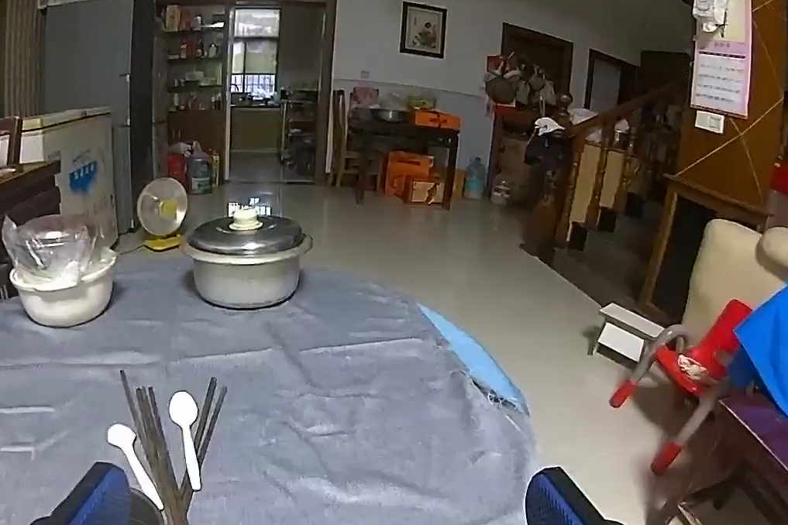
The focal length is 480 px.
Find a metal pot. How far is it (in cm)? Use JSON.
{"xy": [245, 259], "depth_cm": 70.6}
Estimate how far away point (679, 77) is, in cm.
375.7
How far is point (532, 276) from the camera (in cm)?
279.3
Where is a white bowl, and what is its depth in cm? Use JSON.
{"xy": [77, 303], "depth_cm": 66.0}
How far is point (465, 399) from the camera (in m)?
0.569
